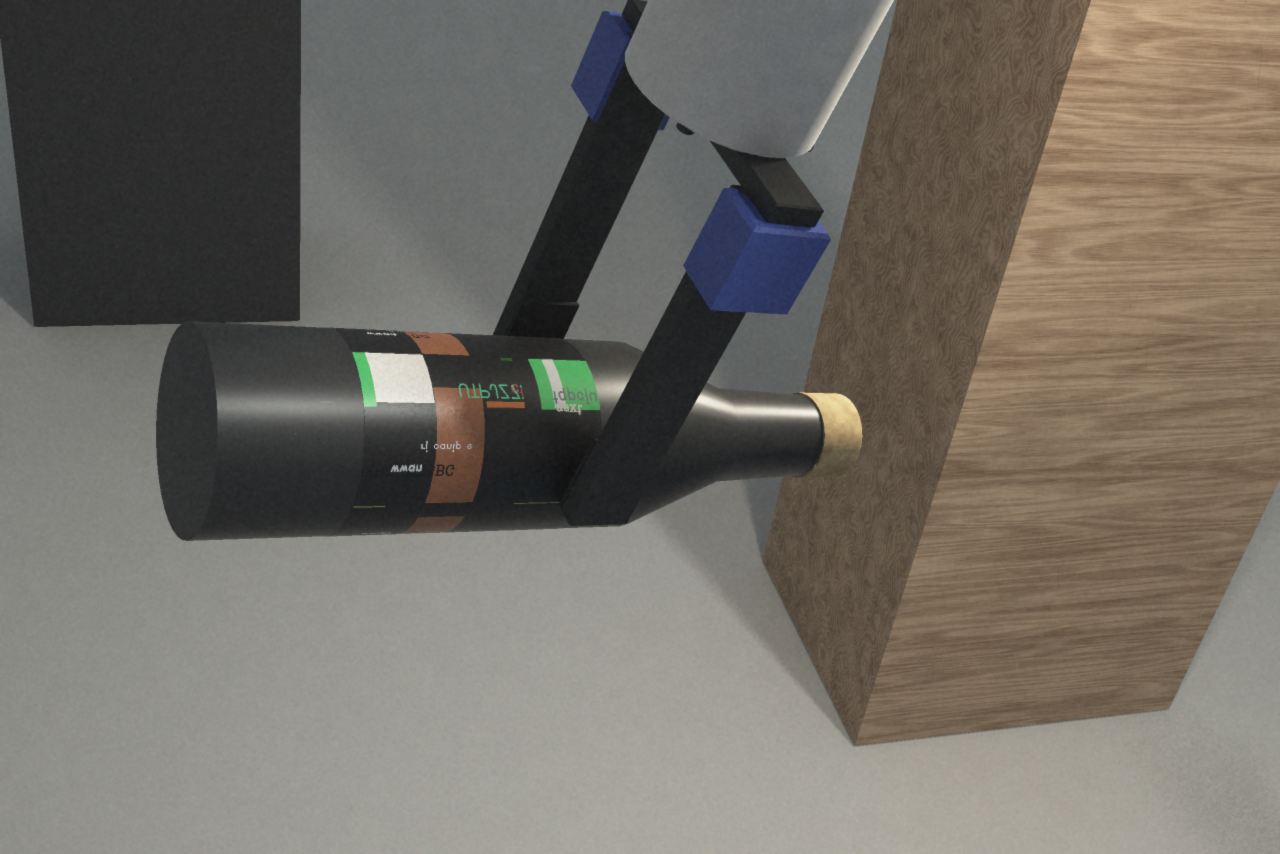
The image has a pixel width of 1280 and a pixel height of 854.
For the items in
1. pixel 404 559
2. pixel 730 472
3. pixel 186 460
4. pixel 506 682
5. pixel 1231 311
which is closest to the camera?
pixel 186 460

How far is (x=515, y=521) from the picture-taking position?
43.9cm

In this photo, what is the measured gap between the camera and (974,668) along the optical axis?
157.2 cm

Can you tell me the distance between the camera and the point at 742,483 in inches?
77.47

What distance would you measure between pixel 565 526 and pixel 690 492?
0.046 m

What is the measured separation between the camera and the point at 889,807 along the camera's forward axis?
1536 mm

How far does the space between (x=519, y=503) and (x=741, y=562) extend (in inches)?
55.79

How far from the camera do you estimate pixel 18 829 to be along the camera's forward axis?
1368mm

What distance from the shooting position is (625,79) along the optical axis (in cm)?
41.3

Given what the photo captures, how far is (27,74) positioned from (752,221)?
1722mm

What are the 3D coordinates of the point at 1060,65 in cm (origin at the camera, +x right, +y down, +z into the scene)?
(33.5, -28.8, 116.7)

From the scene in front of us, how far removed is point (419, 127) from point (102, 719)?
5.022 feet

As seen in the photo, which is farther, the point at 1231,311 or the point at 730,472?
the point at 1231,311

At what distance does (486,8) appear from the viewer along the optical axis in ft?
10.875

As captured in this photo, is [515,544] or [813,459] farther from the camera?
[515,544]

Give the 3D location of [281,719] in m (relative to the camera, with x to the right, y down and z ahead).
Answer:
(-0.372, 0.304, 1.521)

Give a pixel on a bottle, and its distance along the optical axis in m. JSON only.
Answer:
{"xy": [436, 431], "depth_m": 0.408}

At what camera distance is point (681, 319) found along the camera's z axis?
1.267ft
